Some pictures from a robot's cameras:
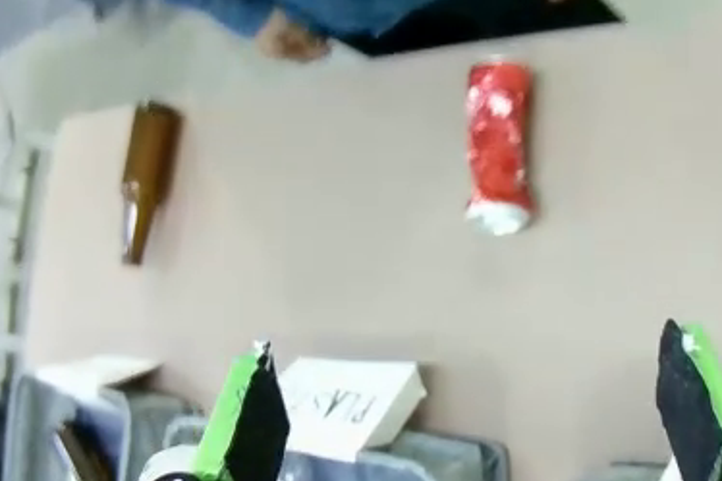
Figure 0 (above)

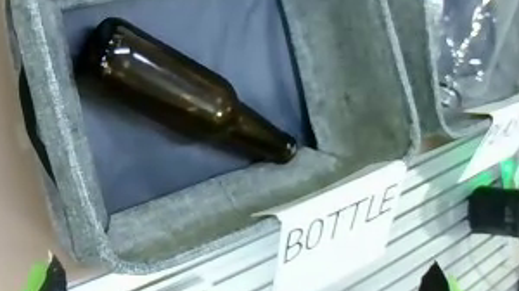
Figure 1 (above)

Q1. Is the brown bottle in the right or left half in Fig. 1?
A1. left

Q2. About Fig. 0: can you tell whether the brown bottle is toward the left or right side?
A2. left

